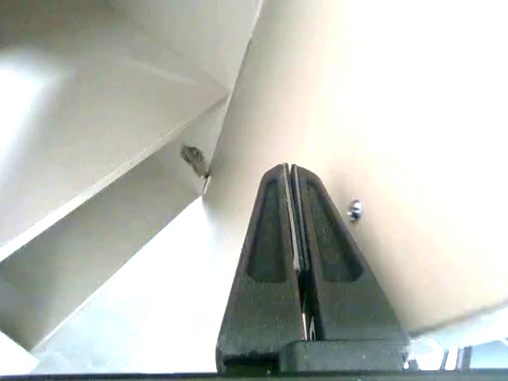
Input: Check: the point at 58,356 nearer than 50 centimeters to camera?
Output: No
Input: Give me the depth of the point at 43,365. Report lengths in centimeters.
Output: 59.7 centimeters
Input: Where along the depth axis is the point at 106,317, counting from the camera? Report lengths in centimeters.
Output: 66.5 centimeters
